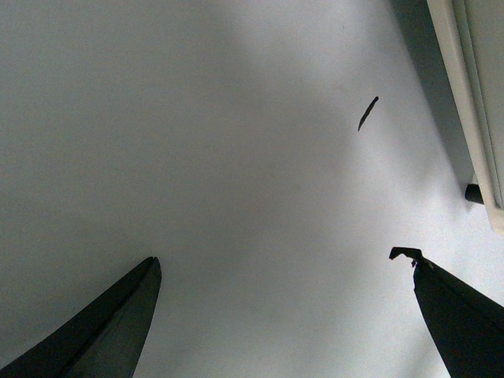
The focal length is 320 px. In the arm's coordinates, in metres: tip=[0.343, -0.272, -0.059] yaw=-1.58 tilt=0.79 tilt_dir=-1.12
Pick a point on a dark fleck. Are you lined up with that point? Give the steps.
Dark fleck: pixel (368, 113)
Going straight down, the gripper lands at: (230, 239)
Error right in the picture ≈ 0.090 m
Error up in the picture ≈ 0.052 m
Picture right, in the arm's axes = (cos(yaw), sin(yaw)) = (cos(-1.58), sin(-1.58)) = (-0.009, -1.000)
Picture up, in the arm's axes = (-sin(yaw), cos(yaw)) = (1.000, -0.009)
Move = error right * picture right + error up * picture up = 0.090 * (-0.009, -1.000) + 0.052 * (1.000, -0.009) = (0.051, -0.090) m
Goal = tip + move = (0.343, -0.272) + (0.051, -0.090) = (0.394, -0.362) m
Length of the move = sqrt(0.051^2 + (-0.090)^2) = 0.103 m
Lined up (within 0.02 m)? 0.103 >= 0.02, so no
